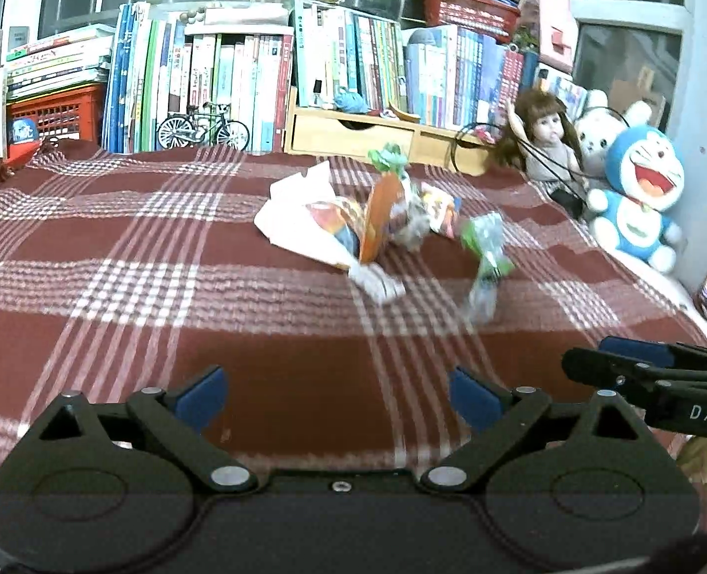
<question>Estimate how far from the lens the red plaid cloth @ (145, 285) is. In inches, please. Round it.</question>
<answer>Maybe 10in.</answer>
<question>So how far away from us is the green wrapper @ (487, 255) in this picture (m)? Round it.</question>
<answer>Roughly 0.32m.</answer>
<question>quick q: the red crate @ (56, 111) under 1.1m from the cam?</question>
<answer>Yes</answer>
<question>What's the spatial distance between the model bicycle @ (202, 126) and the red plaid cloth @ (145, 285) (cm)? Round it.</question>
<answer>My estimate is 48cm.</answer>
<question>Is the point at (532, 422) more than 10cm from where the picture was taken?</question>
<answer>No</answer>
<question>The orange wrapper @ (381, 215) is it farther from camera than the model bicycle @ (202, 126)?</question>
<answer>No</answer>
